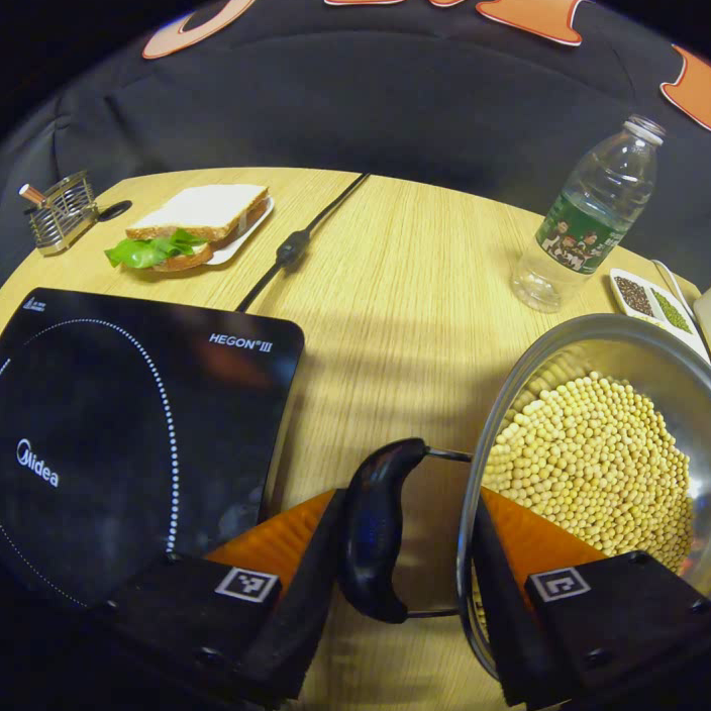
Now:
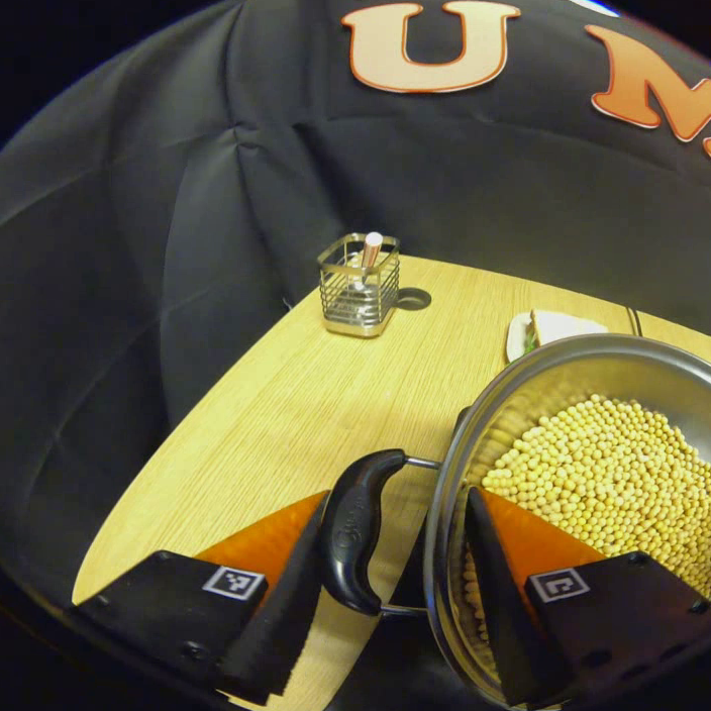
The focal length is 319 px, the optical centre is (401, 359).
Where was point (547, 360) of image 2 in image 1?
moved
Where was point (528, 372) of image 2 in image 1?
moved
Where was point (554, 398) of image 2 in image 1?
moved
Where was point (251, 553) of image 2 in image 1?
on the gripper
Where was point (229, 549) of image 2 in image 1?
on the gripper
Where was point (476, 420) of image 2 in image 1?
moved
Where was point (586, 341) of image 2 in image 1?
moved
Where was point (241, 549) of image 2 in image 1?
on the gripper
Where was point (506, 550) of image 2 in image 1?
on the gripper
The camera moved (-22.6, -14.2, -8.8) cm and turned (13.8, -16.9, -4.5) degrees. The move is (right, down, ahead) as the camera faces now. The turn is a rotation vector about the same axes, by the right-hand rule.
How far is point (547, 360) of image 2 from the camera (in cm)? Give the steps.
Match in image 1: it moved, so can't triangulate
Depth by eye ≈ 17.3 cm
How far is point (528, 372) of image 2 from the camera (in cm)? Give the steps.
Match in image 1: it moved, so can't triangulate
Depth by eye ≈ 16.8 cm
